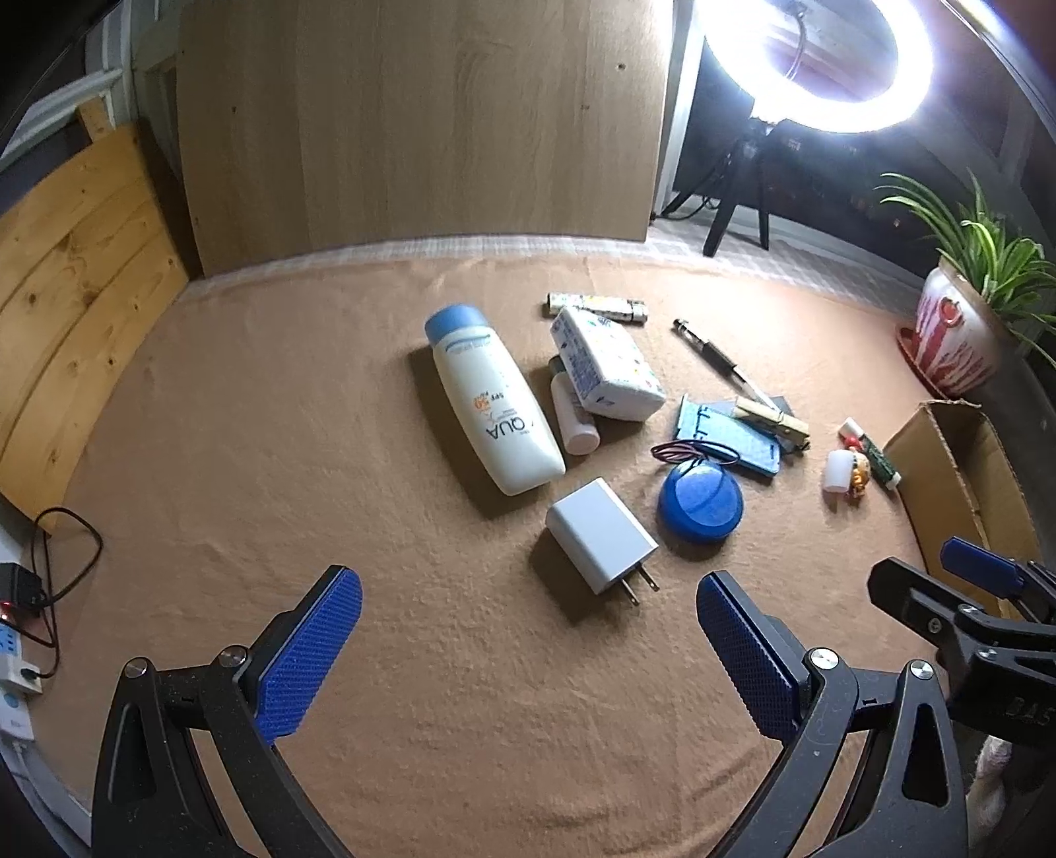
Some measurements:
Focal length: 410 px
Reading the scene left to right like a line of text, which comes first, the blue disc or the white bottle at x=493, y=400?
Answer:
The white bottle.
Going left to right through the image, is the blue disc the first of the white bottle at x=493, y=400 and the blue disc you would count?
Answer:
No.
